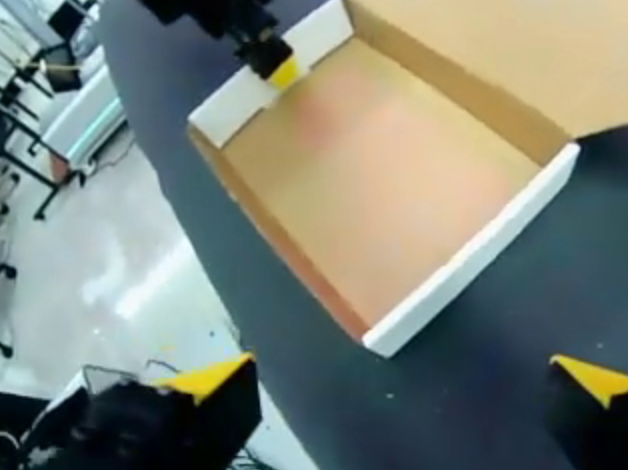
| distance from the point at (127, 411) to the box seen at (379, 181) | 202 millimeters |
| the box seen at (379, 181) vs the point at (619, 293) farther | the box seen at (379, 181) |
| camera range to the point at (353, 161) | 261 millimeters |
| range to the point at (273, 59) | 255 millimeters |
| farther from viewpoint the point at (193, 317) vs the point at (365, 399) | the point at (193, 317) |
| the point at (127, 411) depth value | 78 millimeters |
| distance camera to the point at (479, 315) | 203 millimeters |
